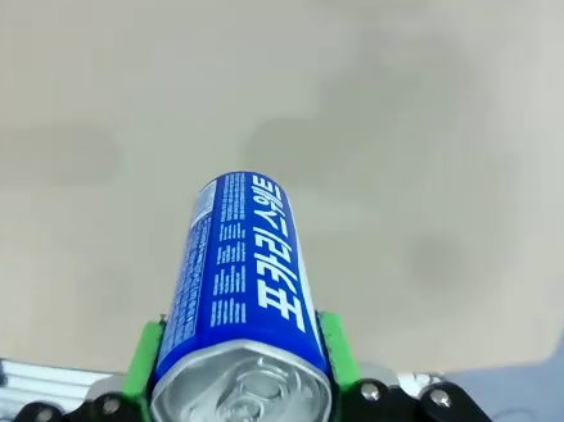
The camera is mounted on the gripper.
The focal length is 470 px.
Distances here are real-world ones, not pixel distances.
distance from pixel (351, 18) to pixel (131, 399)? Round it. 12 in
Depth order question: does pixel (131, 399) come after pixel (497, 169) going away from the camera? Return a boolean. false
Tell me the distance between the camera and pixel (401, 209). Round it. 15 in
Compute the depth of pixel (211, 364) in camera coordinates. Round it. 4 in
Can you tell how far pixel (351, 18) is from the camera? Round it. 13 in
